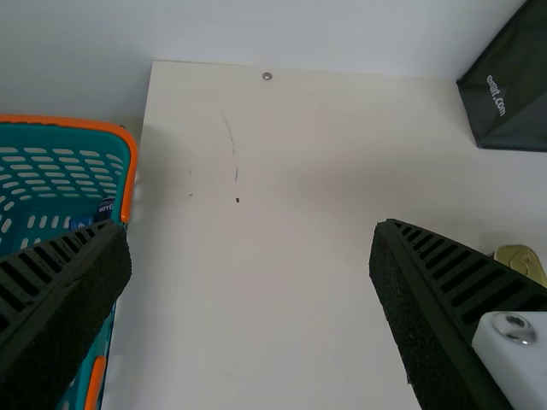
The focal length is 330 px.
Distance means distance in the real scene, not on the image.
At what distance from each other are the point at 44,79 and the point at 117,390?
1.533ft

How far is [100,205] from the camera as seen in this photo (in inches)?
19.69

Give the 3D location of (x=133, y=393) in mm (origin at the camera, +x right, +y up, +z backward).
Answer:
(-137, -190, -324)

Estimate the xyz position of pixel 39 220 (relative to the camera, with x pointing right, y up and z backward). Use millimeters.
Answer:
(-369, -33, -521)

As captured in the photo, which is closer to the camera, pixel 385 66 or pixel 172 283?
pixel 172 283

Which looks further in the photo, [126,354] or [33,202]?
[33,202]

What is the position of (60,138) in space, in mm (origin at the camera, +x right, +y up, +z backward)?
(-261, 75, -404)

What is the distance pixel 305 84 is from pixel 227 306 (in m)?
0.340

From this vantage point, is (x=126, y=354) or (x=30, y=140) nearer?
(x=126, y=354)

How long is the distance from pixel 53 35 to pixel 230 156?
0.291 meters

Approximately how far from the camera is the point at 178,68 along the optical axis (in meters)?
0.492

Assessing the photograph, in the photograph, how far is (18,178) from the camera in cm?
46.6

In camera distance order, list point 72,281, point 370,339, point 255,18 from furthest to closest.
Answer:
point 255,18 > point 370,339 > point 72,281

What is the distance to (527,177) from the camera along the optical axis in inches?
18.98

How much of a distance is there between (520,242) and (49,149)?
626 millimetres

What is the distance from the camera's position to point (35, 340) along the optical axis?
67 millimetres

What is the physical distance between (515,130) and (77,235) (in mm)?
524

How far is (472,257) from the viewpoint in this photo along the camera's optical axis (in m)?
0.084

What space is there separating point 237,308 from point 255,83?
322mm

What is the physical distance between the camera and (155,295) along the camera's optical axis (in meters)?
0.362

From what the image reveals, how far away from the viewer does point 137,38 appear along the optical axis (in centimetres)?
45.7

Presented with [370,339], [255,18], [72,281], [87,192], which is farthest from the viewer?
[87,192]

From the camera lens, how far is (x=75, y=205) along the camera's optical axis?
528 millimetres
